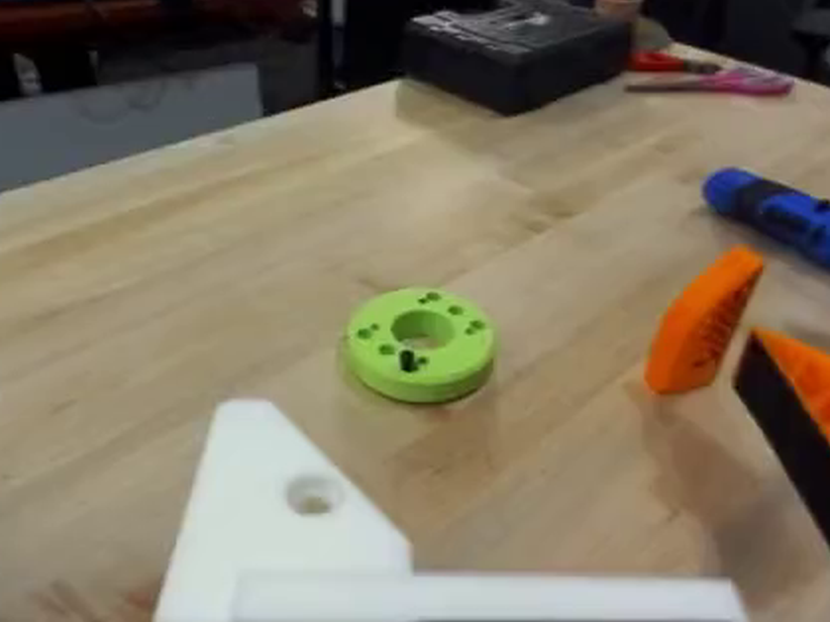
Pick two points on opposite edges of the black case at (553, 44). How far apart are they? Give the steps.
True span ~ 25.2 cm
Opposite edges: (417, 76), (630, 27)
Apparent span = sqrt((630 - 417)**2 + (76 - 27)**2) = 219 px
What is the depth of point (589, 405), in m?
0.416
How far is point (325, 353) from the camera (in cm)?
44.0
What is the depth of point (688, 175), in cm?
66.3
